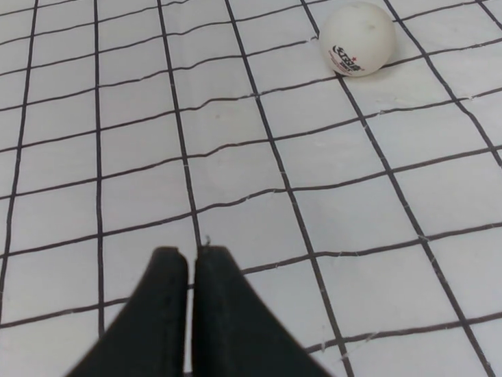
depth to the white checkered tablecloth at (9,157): 34.8 centimeters
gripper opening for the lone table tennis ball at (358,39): 3.9 centimeters
